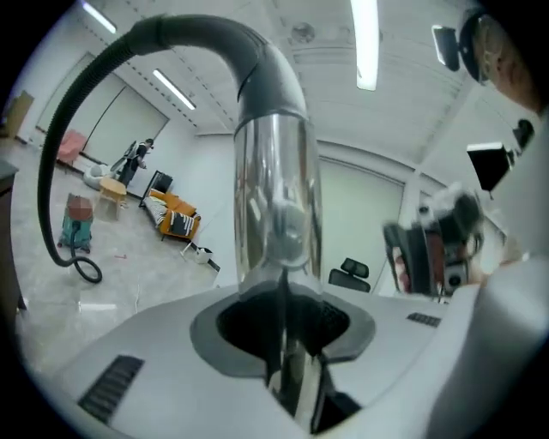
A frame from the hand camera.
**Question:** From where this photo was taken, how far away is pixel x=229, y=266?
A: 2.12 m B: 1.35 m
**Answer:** B

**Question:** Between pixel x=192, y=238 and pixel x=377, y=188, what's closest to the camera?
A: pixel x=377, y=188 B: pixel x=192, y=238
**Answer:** A

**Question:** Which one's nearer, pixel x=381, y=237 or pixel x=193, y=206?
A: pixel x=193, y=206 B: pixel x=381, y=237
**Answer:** B

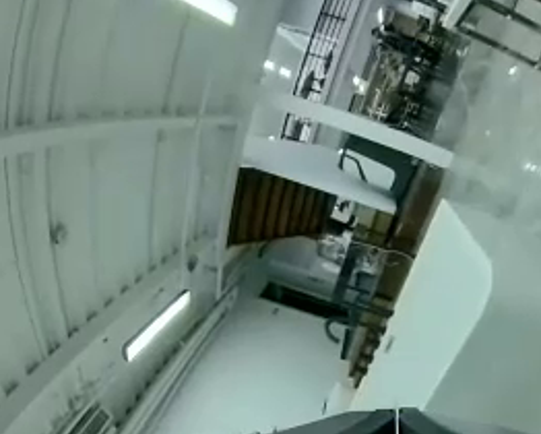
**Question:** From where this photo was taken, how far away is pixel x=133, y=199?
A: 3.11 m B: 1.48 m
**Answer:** A

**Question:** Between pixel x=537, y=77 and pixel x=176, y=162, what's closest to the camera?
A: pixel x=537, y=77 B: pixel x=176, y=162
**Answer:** A

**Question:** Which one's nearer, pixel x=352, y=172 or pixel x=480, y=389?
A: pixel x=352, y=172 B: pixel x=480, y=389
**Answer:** B

